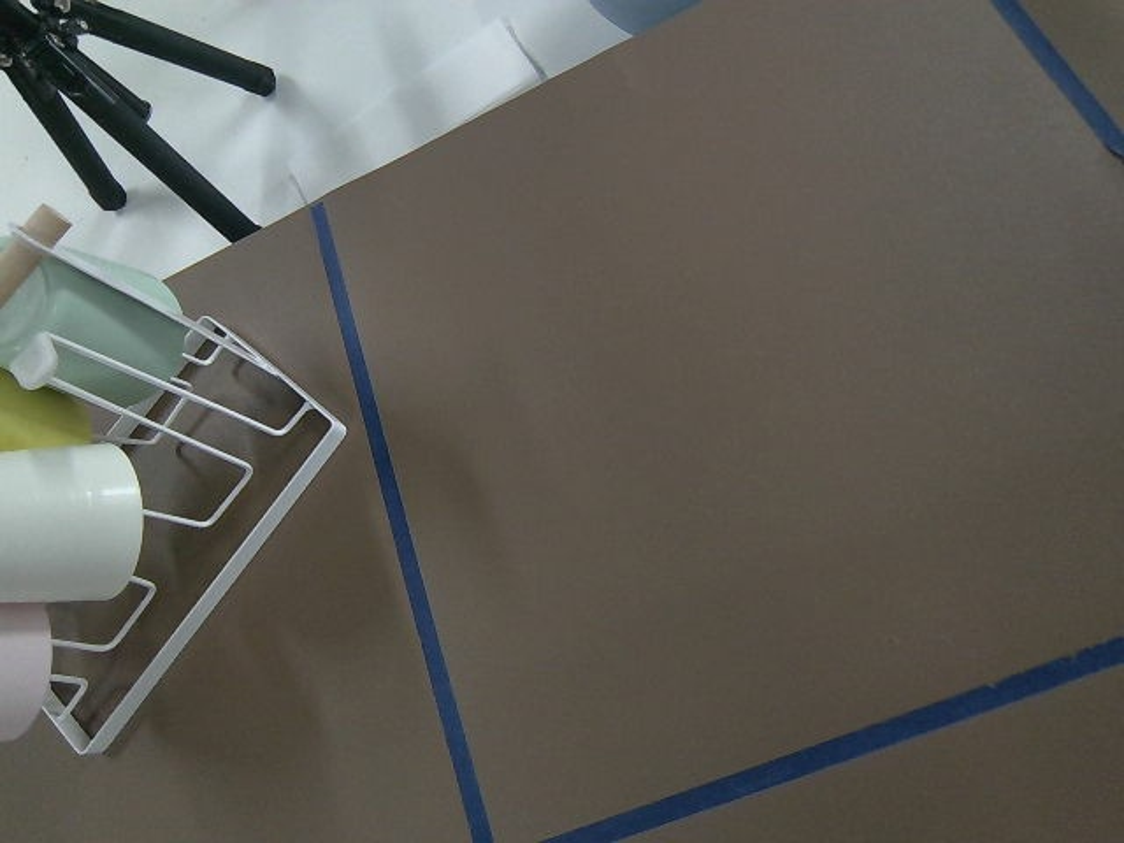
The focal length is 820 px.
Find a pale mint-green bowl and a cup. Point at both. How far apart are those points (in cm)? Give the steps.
Pale mint-green bowl: pixel (64, 302), depth: about 35.3 cm
Cup: pixel (72, 513), depth: about 35.7 cm
Offset across the image: about 9.2 cm
Depth offset = 35.7 - 35.3 = 0.4 cm
Total distance = sqrt(offset across the image^2 + depth offset^2) = sqrt(9.2^2 + 0.4^2) = 9.2 cm
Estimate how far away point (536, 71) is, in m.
0.628
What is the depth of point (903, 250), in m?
0.402
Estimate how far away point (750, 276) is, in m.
0.421
